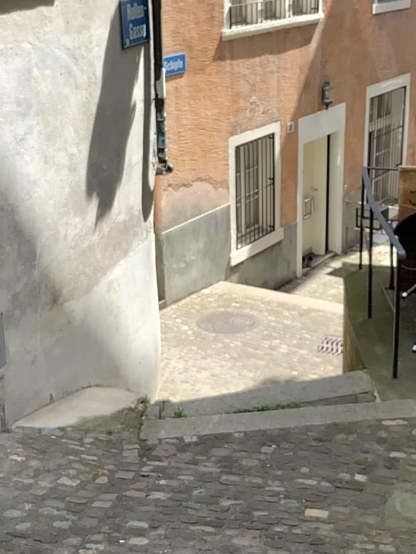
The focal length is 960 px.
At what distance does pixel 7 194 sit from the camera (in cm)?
483

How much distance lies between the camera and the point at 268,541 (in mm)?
3845

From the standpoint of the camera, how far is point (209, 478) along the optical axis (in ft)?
15.0

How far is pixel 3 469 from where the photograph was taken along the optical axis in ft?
14.9
